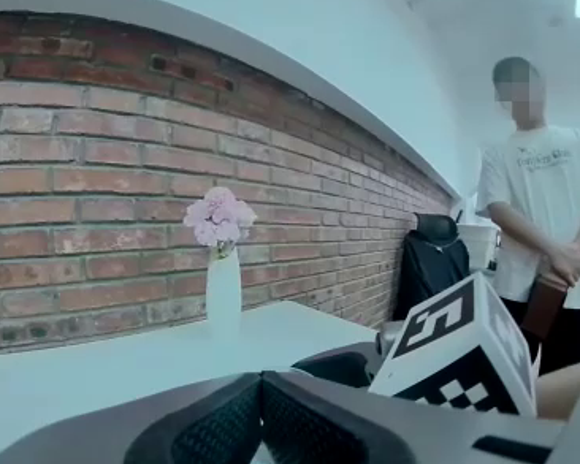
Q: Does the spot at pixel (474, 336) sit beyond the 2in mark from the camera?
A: Yes.
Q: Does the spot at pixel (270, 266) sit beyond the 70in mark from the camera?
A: No.
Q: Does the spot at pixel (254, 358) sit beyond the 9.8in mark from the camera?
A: Yes.
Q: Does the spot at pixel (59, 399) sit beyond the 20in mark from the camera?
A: No.
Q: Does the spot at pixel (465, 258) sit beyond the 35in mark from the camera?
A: Yes.
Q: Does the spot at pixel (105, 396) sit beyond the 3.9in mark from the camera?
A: Yes.
